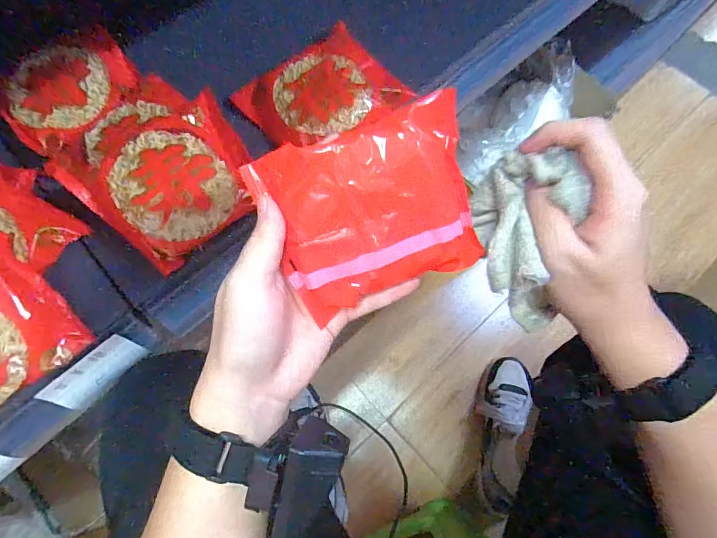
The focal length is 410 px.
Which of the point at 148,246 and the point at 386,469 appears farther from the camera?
the point at 386,469

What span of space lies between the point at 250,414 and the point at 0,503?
0.499 metres

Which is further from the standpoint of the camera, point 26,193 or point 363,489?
point 363,489

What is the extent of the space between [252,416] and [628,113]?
54.83 inches

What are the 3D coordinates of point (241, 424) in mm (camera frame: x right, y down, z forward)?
(-68, 90, 240)

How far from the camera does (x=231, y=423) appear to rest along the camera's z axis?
236 millimetres

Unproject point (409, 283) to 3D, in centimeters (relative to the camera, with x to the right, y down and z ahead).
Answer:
(3.5, 1.0, 28.0)

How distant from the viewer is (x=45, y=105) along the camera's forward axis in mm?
380

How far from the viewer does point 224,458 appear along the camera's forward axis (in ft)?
0.766

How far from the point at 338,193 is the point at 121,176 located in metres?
0.201

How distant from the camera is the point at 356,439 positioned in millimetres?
781

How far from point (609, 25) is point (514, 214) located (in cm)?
86.0

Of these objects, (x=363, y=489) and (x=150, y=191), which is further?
(x=363, y=489)

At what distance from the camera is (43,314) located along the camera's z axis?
0.309m

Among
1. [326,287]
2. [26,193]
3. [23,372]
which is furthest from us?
[26,193]

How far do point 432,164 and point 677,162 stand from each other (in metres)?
1.232

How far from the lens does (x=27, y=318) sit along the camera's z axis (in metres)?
0.301

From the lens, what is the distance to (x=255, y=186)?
0.249 metres

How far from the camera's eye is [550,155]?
0.249 m

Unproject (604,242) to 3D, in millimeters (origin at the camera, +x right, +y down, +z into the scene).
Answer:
(142, -16, 238)

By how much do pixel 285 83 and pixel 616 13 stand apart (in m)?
0.812

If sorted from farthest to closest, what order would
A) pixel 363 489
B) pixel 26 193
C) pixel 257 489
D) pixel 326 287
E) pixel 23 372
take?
1. pixel 363 489
2. pixel 26 193
3. pixel 23 372
4. pixel 326 287
5. pixel 257 489

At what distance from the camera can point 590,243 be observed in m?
0.242
